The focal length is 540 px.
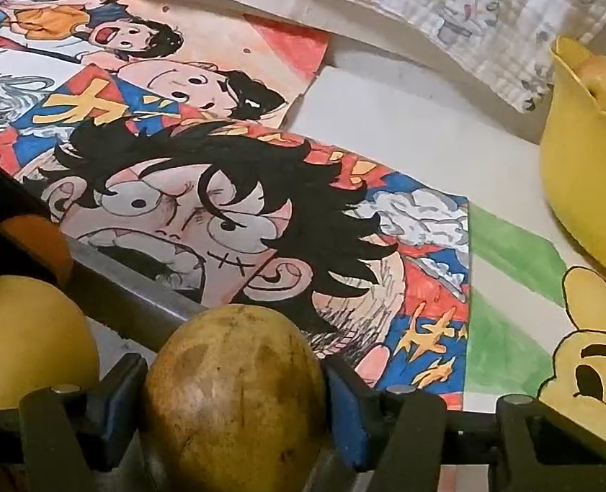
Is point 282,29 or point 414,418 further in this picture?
point 282,29

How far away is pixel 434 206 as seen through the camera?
30.4cm

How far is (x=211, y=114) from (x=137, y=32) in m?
0.145

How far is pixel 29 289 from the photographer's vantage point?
128 millimetres

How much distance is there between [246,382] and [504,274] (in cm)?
20.6

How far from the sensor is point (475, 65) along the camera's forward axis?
1.243 ft

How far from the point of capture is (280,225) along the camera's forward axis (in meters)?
0.258

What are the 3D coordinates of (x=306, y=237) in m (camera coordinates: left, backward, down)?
(-0.002, -0.256, -0.004)

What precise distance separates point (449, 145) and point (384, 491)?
33.4 centimetres

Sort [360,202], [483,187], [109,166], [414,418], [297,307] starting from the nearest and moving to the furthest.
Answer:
[414,418] → [297,307] → [109,166] → [360,202] → [483,187]

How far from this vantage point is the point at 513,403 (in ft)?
0.300

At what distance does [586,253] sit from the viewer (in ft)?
1.036

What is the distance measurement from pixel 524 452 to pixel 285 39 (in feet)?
1.336

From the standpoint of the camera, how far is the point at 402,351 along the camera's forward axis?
21.5cm

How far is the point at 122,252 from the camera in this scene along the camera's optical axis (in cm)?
21.8

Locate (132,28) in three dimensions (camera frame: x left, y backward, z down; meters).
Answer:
(0.138, -0.407, -0.182)

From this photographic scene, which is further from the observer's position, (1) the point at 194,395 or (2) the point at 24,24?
(2) the point at 24,24

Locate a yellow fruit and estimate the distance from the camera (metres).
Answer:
(0, 354), 0.111 metres

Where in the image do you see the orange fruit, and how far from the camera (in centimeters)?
(39,237), 15.9 centimeters
